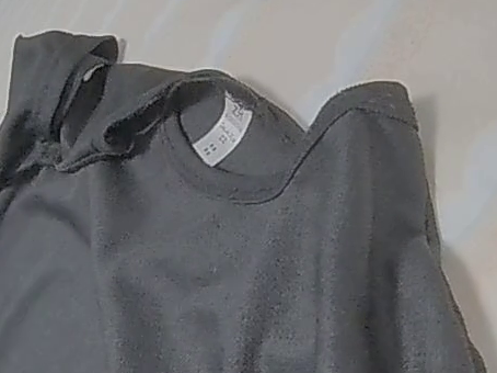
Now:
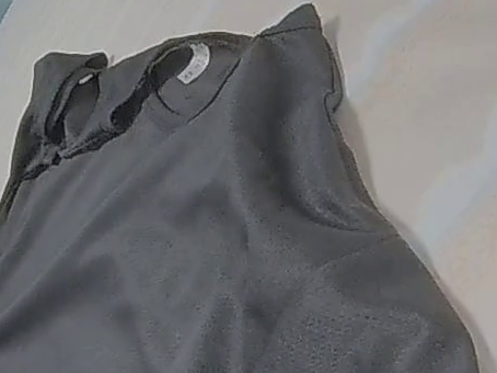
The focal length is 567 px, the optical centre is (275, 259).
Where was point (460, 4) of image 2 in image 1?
out of view
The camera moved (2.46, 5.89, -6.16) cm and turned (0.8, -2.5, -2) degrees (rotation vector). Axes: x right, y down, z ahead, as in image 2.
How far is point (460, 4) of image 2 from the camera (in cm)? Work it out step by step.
Same point in image 1: out of view, so can't triangulate
Estimated depth ≈ 17.7 cm
